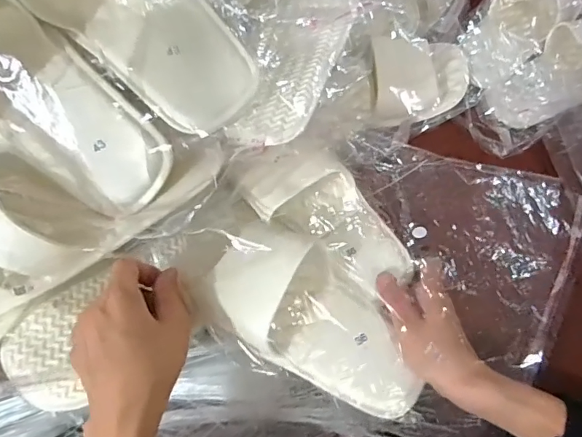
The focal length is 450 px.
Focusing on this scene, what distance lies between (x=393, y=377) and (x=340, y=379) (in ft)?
0.14

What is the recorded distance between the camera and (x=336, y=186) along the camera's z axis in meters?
0.44

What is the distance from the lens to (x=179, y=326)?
351 millimetres

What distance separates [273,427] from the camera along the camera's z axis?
0.39 m

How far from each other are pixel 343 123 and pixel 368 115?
0.03m

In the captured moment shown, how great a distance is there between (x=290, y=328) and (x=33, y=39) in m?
0.30

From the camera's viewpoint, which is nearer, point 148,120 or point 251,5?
point 148,120

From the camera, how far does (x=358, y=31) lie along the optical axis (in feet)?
1.68

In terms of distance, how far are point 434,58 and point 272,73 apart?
237 millimetres

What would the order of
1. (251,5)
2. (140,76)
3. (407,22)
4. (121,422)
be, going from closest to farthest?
1. (121,422)
2. (140,76)
3. (251,5)
4. (407,22)

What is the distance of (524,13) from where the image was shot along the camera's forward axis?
1.895 ft

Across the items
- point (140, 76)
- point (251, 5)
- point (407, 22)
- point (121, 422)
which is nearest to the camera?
point (121, 422)

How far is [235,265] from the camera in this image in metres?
0.38

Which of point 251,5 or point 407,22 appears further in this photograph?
point 407,22

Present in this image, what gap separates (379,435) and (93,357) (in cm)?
22.9

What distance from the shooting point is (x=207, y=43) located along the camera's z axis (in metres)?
0.38

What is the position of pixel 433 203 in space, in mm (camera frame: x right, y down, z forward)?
(147, -15, 433)

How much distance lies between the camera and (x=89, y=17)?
38.6 centimetres

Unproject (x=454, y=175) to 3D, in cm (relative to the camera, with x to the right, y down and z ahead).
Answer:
(16.8, -4.3, 42.8)

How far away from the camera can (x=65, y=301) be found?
1.351 feet

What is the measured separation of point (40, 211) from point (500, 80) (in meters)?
0.48

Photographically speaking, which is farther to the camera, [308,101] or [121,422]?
[308,101]

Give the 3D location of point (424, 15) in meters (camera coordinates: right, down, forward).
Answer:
(0.174, -0.261, 0.549)
